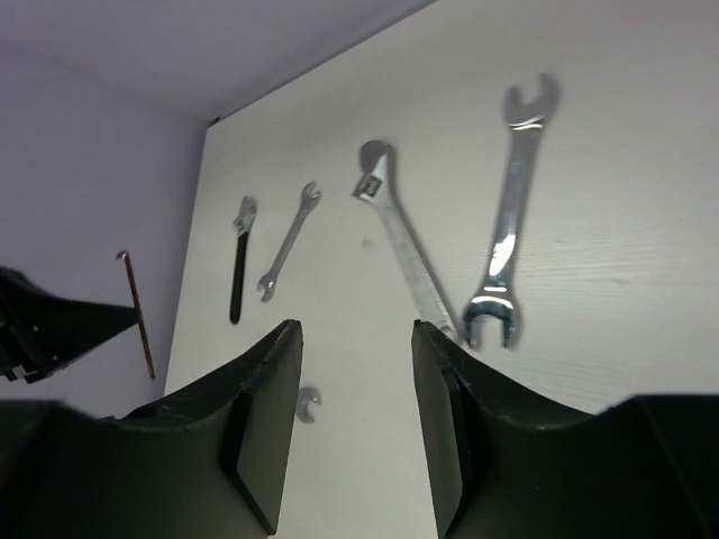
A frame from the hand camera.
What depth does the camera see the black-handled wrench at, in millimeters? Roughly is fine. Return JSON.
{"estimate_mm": 652}
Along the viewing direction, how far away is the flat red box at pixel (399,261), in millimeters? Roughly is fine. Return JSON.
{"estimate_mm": null}
